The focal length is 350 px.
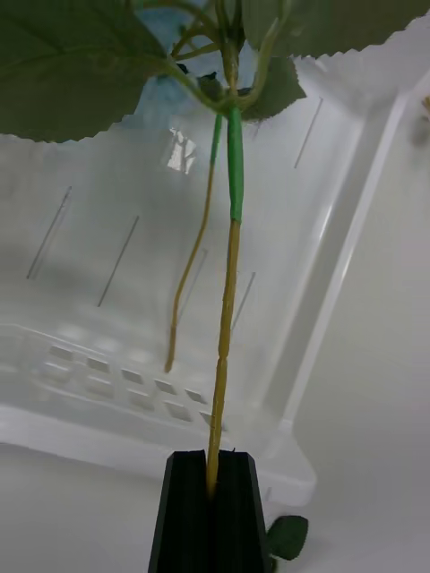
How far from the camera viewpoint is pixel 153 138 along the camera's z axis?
0.874ft

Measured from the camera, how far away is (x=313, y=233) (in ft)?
1.067

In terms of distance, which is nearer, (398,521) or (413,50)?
(413,50)

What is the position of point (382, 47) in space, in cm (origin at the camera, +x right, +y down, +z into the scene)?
(14.3, -20.3, 29.3)

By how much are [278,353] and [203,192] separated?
15.3cm

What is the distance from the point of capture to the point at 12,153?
0.227 meters

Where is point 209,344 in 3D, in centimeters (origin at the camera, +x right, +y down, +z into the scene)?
(-0.3, 4.7, 28.9)

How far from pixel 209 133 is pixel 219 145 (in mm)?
12

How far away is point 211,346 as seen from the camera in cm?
28.9

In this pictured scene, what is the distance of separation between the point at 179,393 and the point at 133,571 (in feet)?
0.538

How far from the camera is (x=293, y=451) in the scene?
0.242m

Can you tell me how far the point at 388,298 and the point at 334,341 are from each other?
0.272 feet

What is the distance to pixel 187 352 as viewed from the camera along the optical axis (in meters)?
0.282

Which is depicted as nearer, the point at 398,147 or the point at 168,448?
the point at 168,448

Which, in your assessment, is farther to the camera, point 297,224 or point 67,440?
point 297,224

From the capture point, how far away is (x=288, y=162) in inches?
12.30

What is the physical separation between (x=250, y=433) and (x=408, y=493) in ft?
0.943

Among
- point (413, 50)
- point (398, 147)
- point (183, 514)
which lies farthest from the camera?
point (398, 147)

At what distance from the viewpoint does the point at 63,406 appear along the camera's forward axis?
156mm

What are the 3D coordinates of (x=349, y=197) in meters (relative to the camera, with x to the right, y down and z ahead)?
(0.125, -0.082, 0.320)

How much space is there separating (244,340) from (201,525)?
0.729ft

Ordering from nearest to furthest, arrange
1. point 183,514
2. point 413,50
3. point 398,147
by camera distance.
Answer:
point 183,514, point 413,50, point 398,147

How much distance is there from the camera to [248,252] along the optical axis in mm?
301
